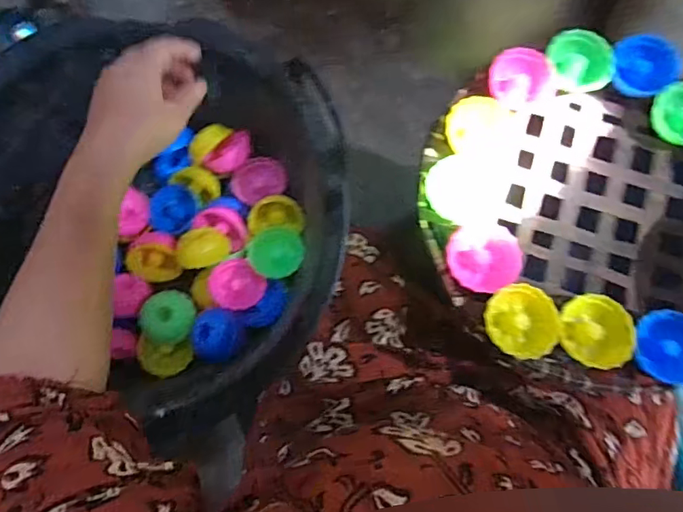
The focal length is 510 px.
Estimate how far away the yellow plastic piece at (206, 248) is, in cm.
59.1
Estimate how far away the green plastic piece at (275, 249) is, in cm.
58.6
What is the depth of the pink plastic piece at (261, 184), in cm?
61.1
